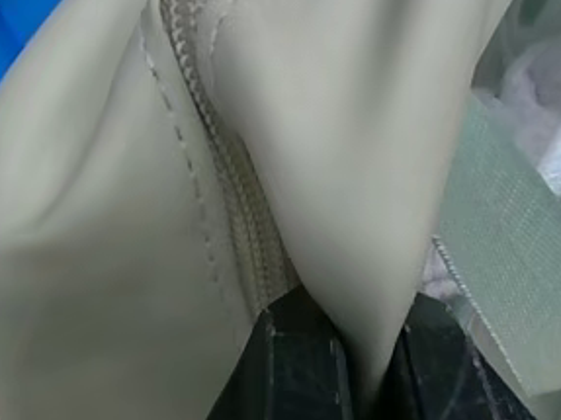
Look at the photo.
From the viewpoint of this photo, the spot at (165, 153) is 9 centimetres away.
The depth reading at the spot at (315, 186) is 8 centimetres.
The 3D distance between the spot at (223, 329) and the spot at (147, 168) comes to 2 centimetres.
